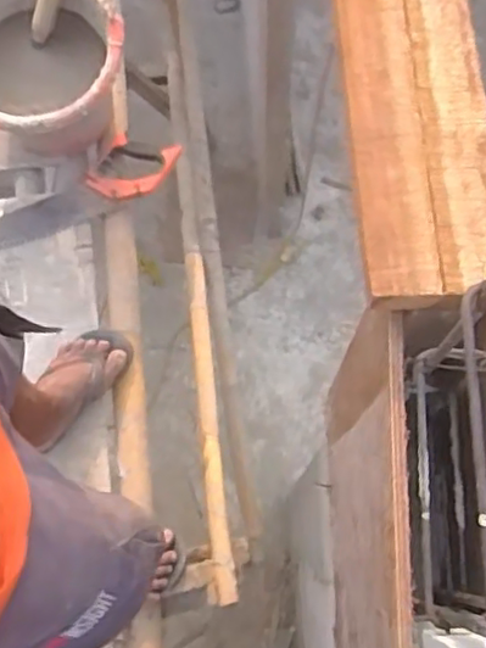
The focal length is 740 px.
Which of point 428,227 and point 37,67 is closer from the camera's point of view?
point 428,227

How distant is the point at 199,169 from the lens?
1905 millimetres

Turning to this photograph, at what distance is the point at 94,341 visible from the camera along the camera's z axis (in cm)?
123.3

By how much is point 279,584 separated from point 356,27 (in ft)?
7.317

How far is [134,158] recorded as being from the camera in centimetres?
133.1

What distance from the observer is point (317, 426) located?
8.776ft

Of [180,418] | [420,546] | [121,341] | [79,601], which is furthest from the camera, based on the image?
[180,418]

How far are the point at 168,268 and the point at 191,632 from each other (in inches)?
52.80

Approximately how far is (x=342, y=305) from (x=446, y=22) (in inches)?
86.23

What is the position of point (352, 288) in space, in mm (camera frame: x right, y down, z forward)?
(416, -132, 2808)

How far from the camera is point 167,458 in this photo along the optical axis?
2587mm

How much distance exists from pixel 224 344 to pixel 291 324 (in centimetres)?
87.7

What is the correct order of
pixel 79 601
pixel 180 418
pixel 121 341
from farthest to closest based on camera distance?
pixel 180 418 → pixel 121 341 → pixel 79 601

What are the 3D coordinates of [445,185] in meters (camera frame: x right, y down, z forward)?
(0.161, -0.108, 0.595)

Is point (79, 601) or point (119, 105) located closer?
point (79, 601)

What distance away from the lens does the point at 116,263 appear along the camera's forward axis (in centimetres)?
130.2

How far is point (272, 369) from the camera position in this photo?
9.060 feet

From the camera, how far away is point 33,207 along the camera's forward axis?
1.333 metres

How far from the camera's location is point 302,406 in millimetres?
2717

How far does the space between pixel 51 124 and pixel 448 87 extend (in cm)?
72.1

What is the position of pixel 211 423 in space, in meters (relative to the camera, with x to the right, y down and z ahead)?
(-0.067, 0.212, 1.554)

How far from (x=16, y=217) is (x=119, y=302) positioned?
0.798 ft

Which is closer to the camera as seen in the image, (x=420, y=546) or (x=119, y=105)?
(x=420, y=546)
